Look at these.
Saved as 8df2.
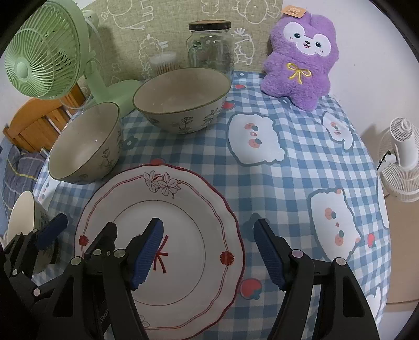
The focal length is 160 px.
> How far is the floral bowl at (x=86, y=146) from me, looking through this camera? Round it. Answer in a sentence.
The estimated depth of the floral bowl at (x=86, y=146) from the camera is 8 inches.
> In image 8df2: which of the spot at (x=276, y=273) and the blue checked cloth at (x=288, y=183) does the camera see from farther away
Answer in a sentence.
Between the spot at (x=276, y=273) and the blue checked cloth at (x=288, y=183), the greater distance from the camera belongs to the blue checked cloth at (x=288, y=183).
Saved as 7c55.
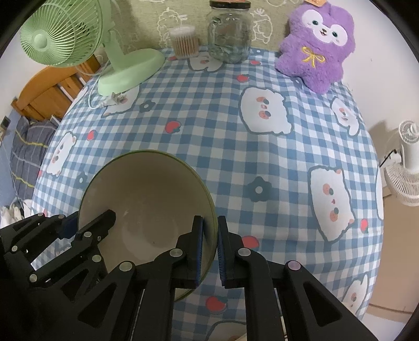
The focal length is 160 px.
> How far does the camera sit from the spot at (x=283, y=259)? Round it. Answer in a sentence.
The spot at (x=283, y=259) lies at roughly 6 inches from the camera.
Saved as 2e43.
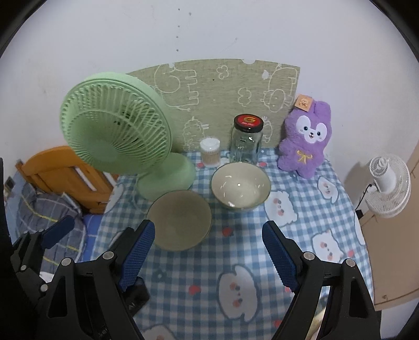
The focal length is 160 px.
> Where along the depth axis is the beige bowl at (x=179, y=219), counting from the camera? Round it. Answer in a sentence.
In camera coordinates, the beige bowl at (x=179, y=219) has a depth of 12 inches.
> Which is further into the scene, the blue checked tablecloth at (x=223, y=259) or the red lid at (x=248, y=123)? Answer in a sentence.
Measured from the camera, the farther of the blue checked tablecloth at (x=223, y=259) and the red lid at (x=248, y=123) is the red lid.
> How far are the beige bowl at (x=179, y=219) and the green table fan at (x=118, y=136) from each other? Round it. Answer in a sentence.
The vector from the beige bowl at (x=179, y=219) to the green table fan at (x=118, y=136) has a length of 8 inches.
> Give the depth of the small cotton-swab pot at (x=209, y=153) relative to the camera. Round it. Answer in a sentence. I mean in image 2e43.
The small cotton-swab pot at (x=209, y=153) is at a depth of 16 inches.
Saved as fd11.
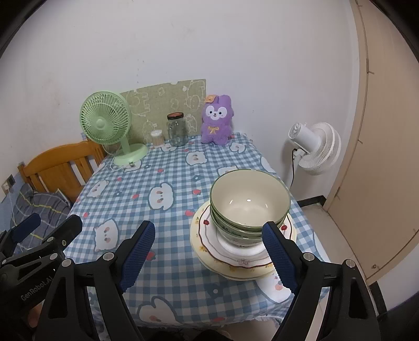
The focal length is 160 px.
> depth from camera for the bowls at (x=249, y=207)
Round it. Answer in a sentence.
In camera coordinates, the bowls at (x=249, y=207) have a depth of 11 inches.
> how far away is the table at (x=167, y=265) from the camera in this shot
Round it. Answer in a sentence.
The table at (x=167, y=265) appears at a camera distance of 11 inches.
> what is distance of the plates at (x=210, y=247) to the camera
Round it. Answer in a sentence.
The distance from the camera to the plates at (x=210, y=247) is 10 inches.
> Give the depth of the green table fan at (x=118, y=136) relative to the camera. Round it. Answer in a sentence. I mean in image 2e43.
The green table fan at (x=118, y=136) appears at a camera distance of 8 inches.
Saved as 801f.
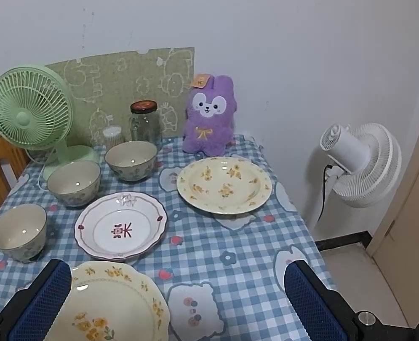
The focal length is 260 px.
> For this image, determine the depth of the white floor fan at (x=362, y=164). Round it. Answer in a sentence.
The distance from the camera to the white floor fan at (x=362, y=164) is 28 inches.
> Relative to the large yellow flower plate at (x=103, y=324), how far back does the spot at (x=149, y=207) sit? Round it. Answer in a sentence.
How much farther the spot at (x=149, y=207) is than the large yellow flower plate at (x=103, y=324) from the camera: 8 inches.
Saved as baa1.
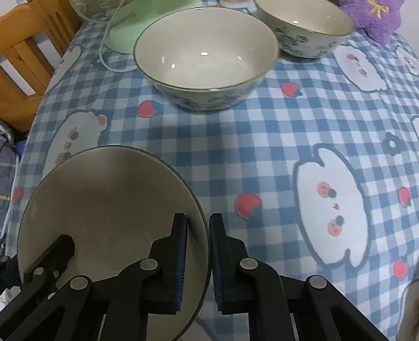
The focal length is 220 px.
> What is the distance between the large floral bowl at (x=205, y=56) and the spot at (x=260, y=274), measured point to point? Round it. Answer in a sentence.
Measured point to point, the large floral bowl at (x=205, y=56) and the spot at (x=260, y=274) are 8 inches apart.
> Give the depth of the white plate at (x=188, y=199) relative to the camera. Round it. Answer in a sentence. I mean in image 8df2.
The distance between the lens and the white plate at (x=188, y=199) is 6 inches.
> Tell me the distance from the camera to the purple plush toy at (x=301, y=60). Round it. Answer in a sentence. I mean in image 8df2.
The purple plush toy at (x=301, y=60) sits 7 inches from the camera.
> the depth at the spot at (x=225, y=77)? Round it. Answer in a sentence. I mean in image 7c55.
The depth of the spot at (x=225, y=77) is 10 inches.
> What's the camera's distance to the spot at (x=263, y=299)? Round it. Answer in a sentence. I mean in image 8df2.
The distance from the camera to the spot at (x=263, y=299) is 5 inches.
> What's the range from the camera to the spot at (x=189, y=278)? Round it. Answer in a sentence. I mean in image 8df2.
The picture puts the spot at (x=189, y=278) at a depth of 5 inches.
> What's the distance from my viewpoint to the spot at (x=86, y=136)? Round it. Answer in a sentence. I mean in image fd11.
The camera sees the spot at (x=86, y=136) at a depth of 26 inches.
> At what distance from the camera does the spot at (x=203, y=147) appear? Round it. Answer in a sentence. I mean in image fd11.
By my estimate, the spot at (x=203, y=147) is 27 inches from the camera.
